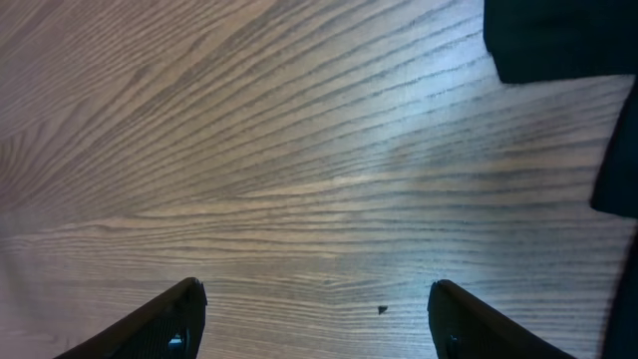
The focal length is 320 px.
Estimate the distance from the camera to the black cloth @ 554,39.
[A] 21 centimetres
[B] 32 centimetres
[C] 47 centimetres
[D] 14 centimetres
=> [D]
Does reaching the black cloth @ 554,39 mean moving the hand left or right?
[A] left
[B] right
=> [B]
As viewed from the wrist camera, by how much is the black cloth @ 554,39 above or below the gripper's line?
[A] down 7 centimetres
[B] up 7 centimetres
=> [B]
